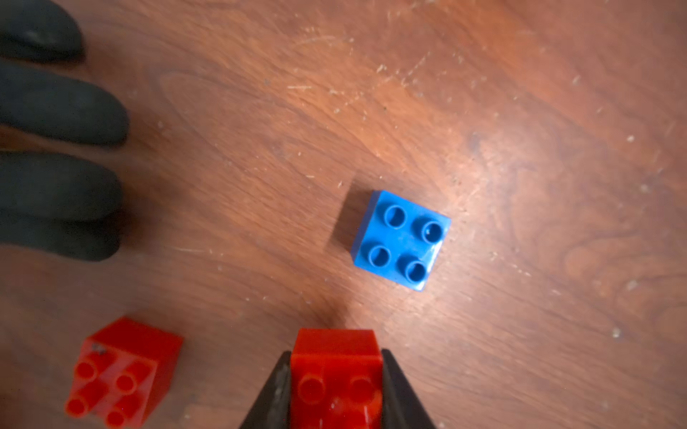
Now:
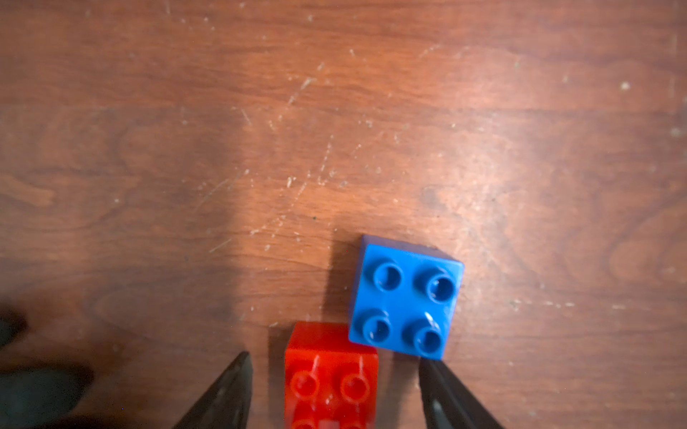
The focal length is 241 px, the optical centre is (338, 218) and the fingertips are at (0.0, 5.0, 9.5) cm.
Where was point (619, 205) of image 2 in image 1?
[590, 219]
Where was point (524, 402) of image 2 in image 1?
[465, 332]
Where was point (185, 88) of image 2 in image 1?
out of view
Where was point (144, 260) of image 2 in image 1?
[227, 62]
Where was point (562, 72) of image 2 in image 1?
[599, 105]
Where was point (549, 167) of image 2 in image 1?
[561, 167]
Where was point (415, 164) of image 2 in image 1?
[476, 111]
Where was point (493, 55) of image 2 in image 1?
[563, 64]
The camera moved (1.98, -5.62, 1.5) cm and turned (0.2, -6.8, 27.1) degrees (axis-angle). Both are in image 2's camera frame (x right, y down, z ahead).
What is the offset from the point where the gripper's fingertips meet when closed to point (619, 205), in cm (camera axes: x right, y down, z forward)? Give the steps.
Match in image 1: (590, 219)
Lens distortion: small
Without the rotation = (590, 219) rotated by (-0.2, 6.8, -27.1) degrees = (625, 81)
Disparity in y = 81 - 205 = -124 px
Pixels from centre = 81 - 218 = -137 px
Depth = (focal length * move down - pixels from centre * move ahead) / disparity = (241 * (-5.62) - (-137) * 1.5) / (-124) = (-1354.42 - (-205.5)) / (-124) = -1148.92 / (-124) = 9.3 cm
Right of the camera = (x - centre x) * depth / focal length = (619 - 338) * 9.3 / 241 = 10.8 cm
Down from the camera = (y - centre y) * depth / focal length = (205 - 218) * 9.3 / 241 = -0.5 cm
From the fingertips = (right, down, depth) - fingertips = (10.8, -0.5, 9.3) - (0.0, 5.0, 9.5) = (10.8, -5.5, -0.2) cm
Between the fingers? no
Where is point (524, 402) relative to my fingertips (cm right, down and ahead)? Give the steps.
Match in image 1: (465, 332)
Lens distortion: small
Without the rotation = (465, 332) rotated by (-0.2, 6.8, -27.1) degrees = (547, 259)
Disparity in y = 259 - 402 = -143 px
Pixels from centre = 259 - 218 = 41 px
Depth = (focal length * move down - pixels from centre * move ahead) / disparity = (241 * (-5.62) - 41 * 1.5) / (-143) = (-1354.42 - 61.5) / (-143) = -1415.92 / (-143) = 9.9 cm
Right of the camera ≈ 7.7 cm
Down from the camera ≈ 7.0 cm
From the fingertips = (right, down, depth) - fingertips = (7.7, 7.0, 9.9) - (0.0, 5.0, 9.5) = (7.7, 2.0, 0.4) cm
Between the fingers? no
